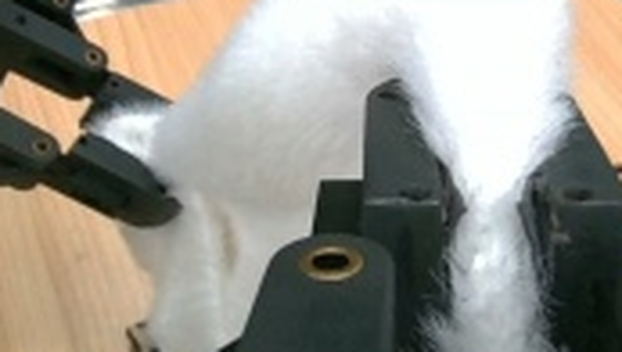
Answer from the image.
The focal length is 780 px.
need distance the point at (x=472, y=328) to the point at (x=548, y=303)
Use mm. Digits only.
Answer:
8
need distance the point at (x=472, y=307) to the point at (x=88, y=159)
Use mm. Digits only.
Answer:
167
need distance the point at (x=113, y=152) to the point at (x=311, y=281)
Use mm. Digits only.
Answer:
177
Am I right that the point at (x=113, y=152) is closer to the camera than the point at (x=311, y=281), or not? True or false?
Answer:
false
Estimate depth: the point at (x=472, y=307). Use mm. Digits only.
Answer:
84
